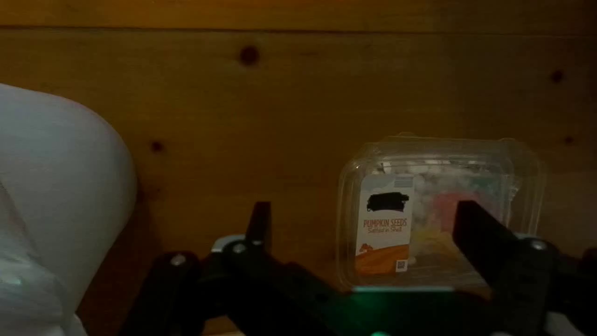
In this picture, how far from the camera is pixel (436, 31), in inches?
13.9 inches.
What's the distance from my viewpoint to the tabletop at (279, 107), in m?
0.338 metres.
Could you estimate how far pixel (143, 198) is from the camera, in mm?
332 millimetres.
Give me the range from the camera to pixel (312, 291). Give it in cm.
8.7 centimetres.
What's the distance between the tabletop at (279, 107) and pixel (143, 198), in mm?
159 millimetres.
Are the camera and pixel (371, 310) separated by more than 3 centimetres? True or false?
True.
